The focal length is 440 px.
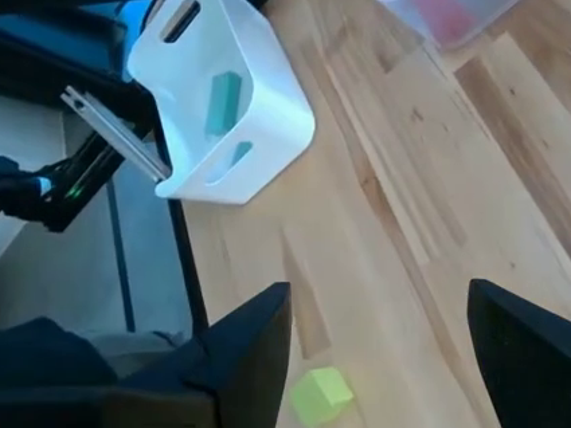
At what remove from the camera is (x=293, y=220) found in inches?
15.25

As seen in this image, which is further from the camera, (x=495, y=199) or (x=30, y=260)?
(x=30, y=260)

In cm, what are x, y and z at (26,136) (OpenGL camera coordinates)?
(-158.7, 47.9, -292.4)

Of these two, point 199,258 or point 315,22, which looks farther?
point 199,258

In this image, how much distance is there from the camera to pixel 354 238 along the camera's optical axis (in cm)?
33.9

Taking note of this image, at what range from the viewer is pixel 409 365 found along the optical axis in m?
0.288

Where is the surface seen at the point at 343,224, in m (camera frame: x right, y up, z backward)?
(0.047, -0.009, -0.349)

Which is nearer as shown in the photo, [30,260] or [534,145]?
[534,145]

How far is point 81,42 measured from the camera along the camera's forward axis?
257.8 centimetres

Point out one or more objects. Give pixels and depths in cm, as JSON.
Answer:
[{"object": "yellow-green cube", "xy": [323, 396], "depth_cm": 30.0}]

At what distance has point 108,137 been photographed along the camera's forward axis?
1.714 ft

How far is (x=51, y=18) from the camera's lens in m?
2.502

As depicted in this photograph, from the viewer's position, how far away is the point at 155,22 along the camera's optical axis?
1.503 ft

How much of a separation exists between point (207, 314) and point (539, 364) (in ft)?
1.320

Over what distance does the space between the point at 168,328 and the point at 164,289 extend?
0.173 m

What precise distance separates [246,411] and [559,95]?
27.3 cm

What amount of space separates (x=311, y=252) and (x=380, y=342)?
9.7 cm

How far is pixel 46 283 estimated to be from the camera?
9.260 ft
